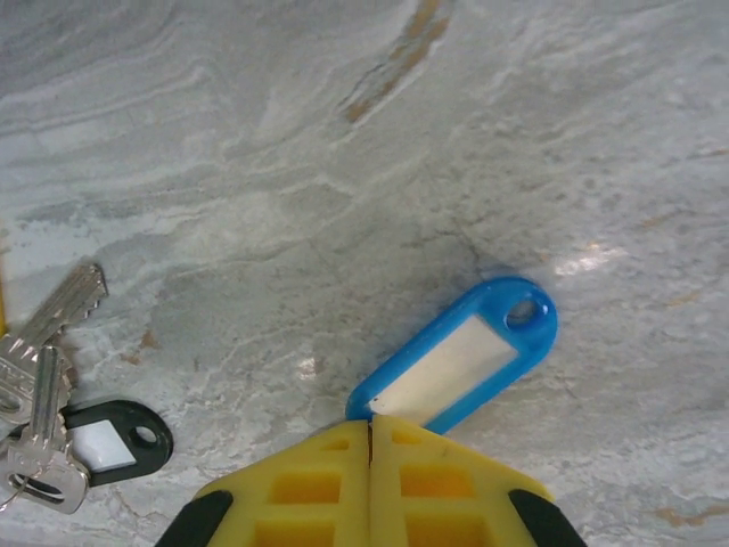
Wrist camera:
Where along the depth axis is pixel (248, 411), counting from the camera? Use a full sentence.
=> As far as I can tell, pixel (248, 411) is 10.3 cm from the camera.
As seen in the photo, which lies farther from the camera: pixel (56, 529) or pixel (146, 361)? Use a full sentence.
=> Of pixel (56, 529) and pixel (146, 361), the more distant from the viewpoint is pixel (56, 529).
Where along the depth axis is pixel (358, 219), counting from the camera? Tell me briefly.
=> Measured from the camera, pixel (358, 219) is 8.2 cm away.
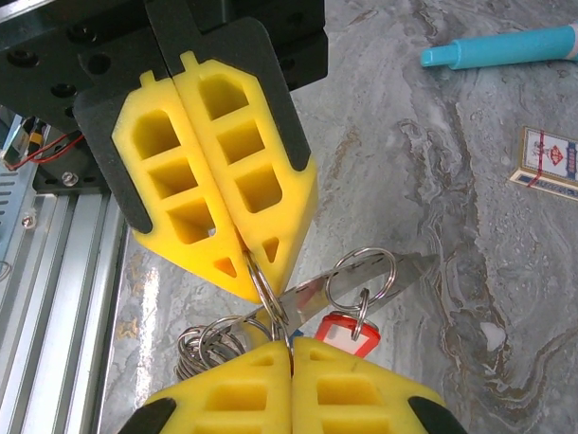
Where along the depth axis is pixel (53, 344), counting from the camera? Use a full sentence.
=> As far as I can tell, pixel (53, 344) is 27.5 cm from the camera.
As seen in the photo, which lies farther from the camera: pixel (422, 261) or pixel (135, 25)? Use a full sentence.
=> Of pixel (422, 261) and pixel (135, 25), the more distant from the viewpoint is pixel (422, 261).
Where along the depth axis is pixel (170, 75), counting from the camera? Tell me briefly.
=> Measured from the camera, pixel (170, 75) is 9.3 cm away.
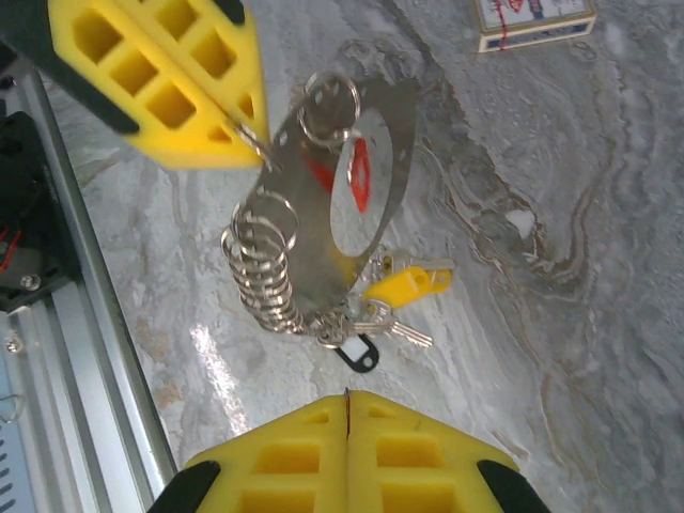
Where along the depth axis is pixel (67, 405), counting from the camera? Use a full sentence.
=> As far as I can tell, pixel (67, 405) is 30.6 cm from the camera.
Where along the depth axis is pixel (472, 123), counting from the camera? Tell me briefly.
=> Measured from the camera, pixel (472, 123) is 32.7 cm away.
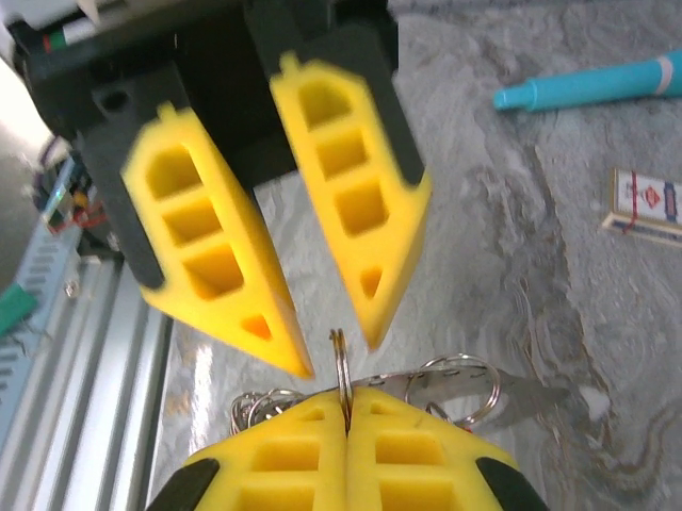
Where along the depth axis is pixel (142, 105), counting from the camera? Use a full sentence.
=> As far as I can tell, pixel (142, 105) is 9.5 cm from the camera.
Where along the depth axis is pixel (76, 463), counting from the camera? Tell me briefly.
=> Measured from the camera, pixel (76, 463) is 26.4 cm away.
